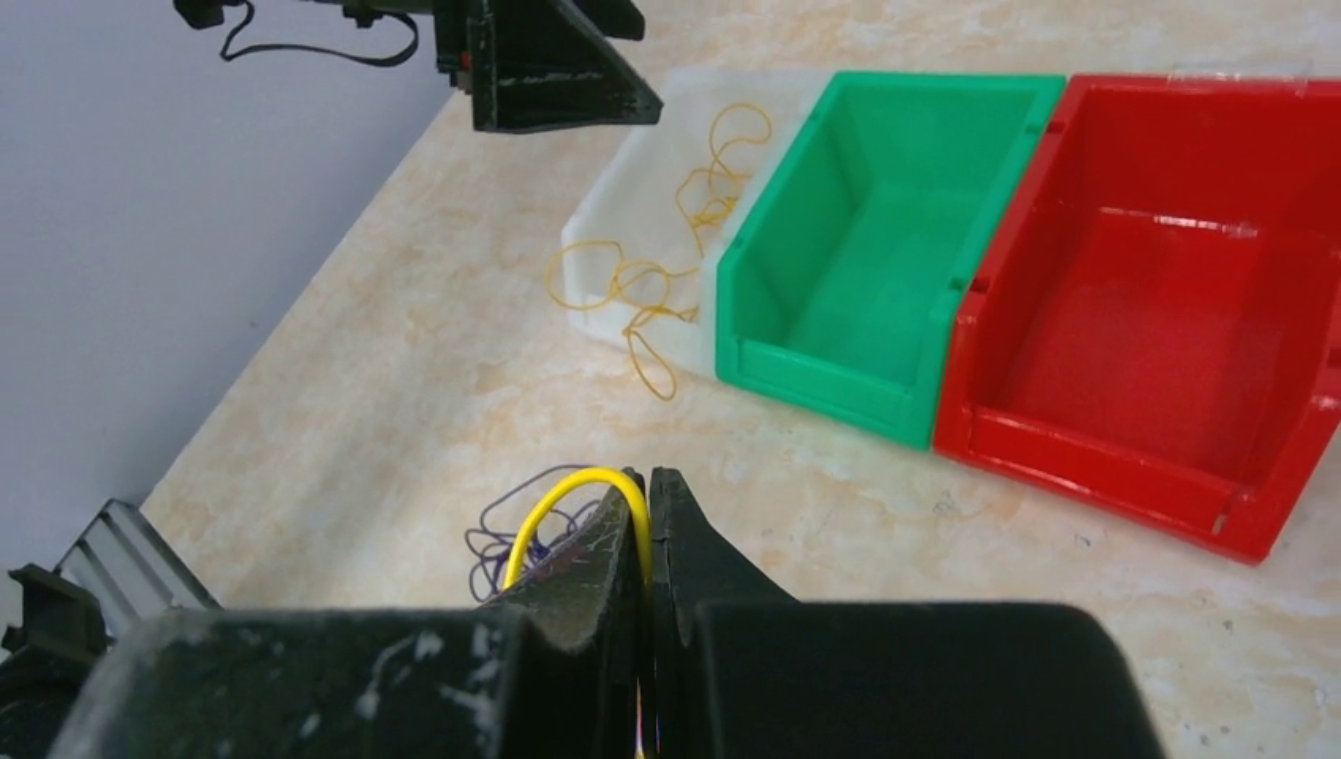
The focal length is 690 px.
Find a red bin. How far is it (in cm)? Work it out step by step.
Position in the image: (1142, 386)
Edges: (1099, 504), (1250, 81)
Span in the image = sqrt((1250 - 1099)^2 + (504 - 81)^2) = 449 px
Physical span: about 18.2 cm
Distance from the camera = focal length * physical span / span in the image = 690 * 18.2 / 449 = 28.0 cm
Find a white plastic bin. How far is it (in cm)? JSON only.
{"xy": [630, 214], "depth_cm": 44.6}
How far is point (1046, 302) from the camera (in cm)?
34.5
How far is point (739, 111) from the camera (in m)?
0.439
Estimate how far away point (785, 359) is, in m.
0.345
